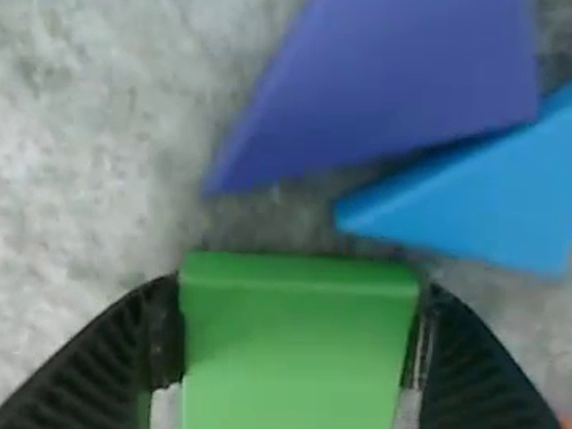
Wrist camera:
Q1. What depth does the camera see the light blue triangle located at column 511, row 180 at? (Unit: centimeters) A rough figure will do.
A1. about 10 cm

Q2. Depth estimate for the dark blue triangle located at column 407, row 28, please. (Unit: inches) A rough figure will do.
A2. about 4 in

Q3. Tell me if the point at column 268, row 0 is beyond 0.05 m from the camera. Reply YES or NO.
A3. YES

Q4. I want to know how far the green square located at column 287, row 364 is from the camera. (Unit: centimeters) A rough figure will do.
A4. about 11 cm

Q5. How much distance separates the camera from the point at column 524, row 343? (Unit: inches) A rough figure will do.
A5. about 5 in

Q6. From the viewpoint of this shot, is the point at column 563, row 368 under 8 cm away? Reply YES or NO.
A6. NO

